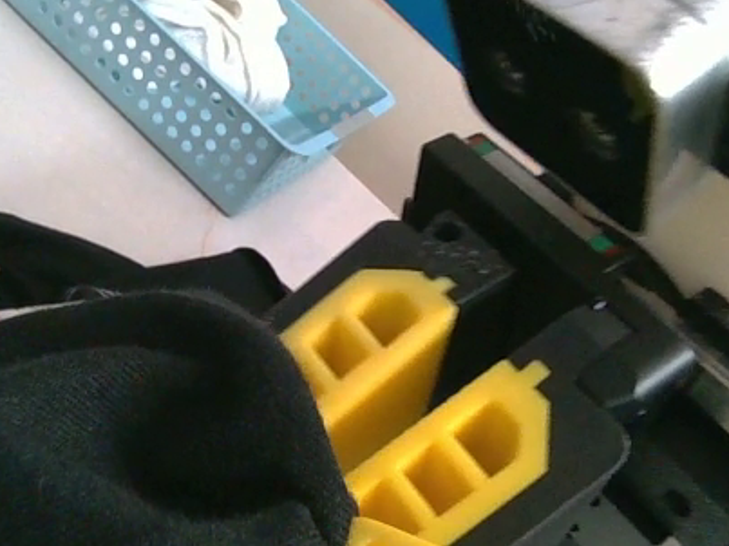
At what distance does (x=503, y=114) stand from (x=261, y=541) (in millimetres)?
90

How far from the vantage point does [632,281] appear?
0.471 feet

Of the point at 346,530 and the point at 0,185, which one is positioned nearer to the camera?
the point at 346,530

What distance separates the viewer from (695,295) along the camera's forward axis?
0.465 ft

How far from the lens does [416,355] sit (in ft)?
0.440

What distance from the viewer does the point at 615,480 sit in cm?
15.3

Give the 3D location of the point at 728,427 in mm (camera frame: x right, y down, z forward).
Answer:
(67, 29, 134)

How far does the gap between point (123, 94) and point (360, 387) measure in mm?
451

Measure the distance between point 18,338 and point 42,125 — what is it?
0.424m

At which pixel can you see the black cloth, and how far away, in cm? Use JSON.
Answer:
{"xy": [100, 456], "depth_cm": 7.3}

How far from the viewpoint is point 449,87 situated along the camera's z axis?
2.243ft

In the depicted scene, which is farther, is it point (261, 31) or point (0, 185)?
point (261, 31)

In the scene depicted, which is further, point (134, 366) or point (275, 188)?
point (275, 188)

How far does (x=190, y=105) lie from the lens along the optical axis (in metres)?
0.497

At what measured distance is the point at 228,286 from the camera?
1.403ft

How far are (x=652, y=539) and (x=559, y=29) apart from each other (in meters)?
0.109

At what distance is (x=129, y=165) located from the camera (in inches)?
19.51

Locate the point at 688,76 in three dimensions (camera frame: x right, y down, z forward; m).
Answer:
(0.039, -0.024, 0.090)
